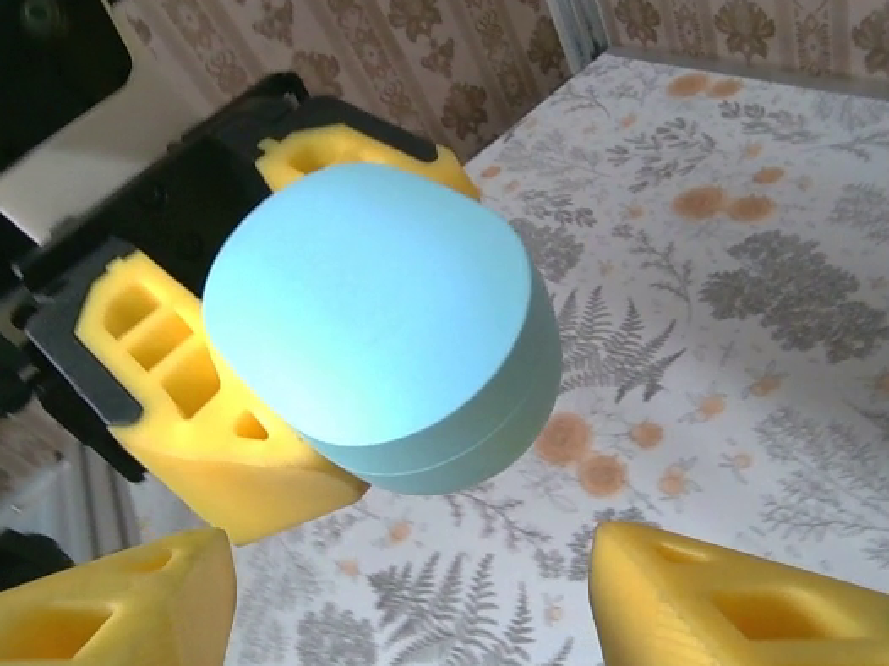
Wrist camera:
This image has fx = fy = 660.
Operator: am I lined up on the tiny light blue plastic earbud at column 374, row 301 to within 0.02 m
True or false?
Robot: False
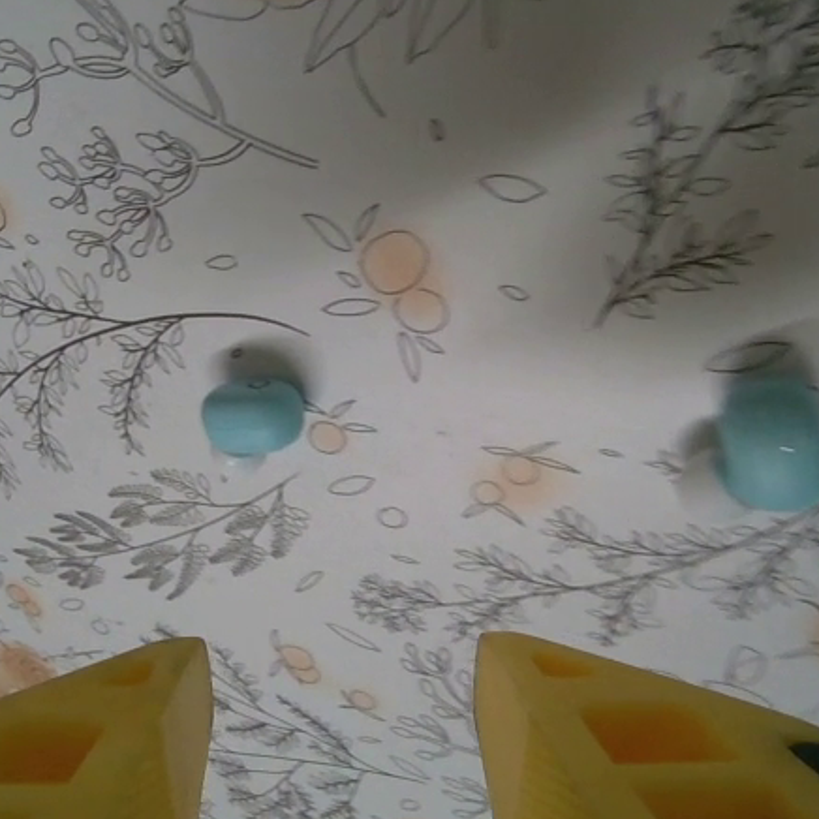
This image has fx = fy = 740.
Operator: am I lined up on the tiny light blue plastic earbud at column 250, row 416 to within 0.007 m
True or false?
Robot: False
